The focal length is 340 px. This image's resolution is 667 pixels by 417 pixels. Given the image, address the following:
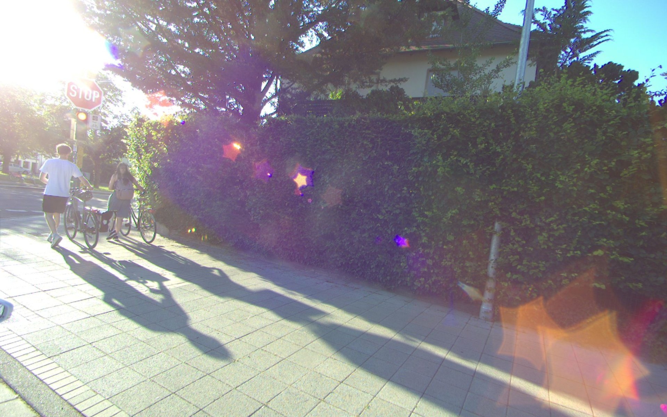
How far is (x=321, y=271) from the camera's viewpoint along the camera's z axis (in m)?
6.49

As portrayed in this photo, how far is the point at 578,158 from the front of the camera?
431 centimetres

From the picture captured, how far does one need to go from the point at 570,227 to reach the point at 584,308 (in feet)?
3.46

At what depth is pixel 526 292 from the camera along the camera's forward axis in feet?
15.4

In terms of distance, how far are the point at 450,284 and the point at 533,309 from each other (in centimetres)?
112

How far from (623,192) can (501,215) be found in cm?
137

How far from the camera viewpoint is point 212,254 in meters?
7.28

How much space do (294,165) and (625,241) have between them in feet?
16.5

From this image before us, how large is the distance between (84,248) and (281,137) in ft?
14.0

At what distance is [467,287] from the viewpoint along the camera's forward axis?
5.10m

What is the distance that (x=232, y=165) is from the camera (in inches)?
289

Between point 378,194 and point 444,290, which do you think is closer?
point 444,290

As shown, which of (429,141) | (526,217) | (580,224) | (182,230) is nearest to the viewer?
(580,224)

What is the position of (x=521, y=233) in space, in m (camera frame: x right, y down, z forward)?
(2.55, 0.21, 4.68)

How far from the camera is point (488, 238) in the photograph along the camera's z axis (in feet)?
16.5

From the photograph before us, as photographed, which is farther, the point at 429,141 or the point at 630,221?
the point at 429,141

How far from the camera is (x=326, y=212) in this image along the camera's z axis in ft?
20.6

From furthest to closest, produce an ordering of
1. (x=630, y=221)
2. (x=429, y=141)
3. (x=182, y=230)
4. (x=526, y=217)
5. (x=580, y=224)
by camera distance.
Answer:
(x=182, y=230) → (x=429, y=141) → (x=526, y=217) → (x=580, y=224) → (x=630, y=221)

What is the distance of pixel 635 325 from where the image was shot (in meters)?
4.29

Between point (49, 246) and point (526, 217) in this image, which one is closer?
point (526, 217)

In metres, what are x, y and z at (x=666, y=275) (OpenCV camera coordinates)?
(3.90, 0.66, 4.04)

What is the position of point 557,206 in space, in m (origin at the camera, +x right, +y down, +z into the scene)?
(2.90, -0.15, 4.47)

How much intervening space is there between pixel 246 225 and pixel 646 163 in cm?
681
